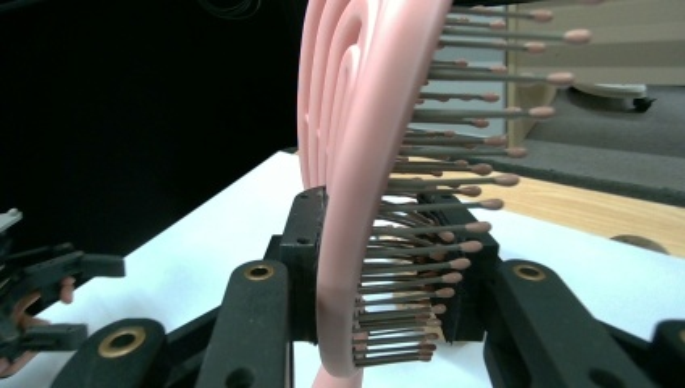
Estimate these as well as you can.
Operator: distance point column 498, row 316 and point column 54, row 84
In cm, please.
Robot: 122 cm
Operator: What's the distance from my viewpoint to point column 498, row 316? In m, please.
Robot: 0.07 m
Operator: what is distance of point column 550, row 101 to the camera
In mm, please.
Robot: 1749 mm
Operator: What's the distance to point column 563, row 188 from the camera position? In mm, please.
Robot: 438 mm
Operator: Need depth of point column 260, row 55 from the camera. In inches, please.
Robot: 57 in
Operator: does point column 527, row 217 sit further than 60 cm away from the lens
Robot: no
